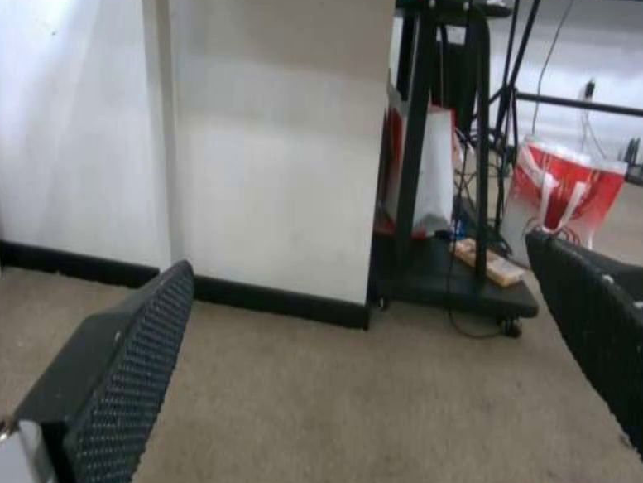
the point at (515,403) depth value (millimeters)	809
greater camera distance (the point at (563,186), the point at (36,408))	point at (563,186)
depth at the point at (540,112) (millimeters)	2671
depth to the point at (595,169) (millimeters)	1166
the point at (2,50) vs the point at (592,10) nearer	point at (2,50)
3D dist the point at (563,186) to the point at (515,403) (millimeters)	631
